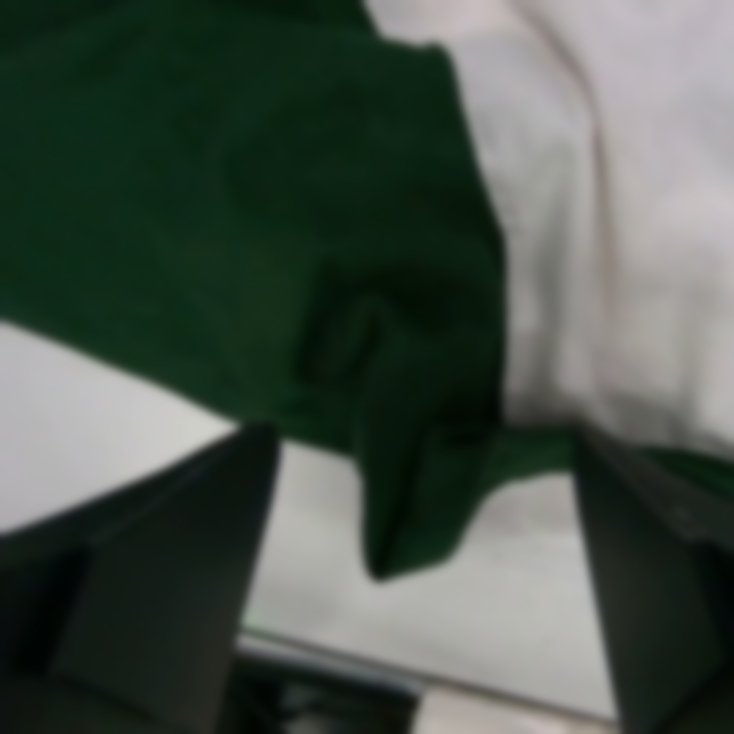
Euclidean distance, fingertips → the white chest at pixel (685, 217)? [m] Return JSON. {"answer_m": 0.099}
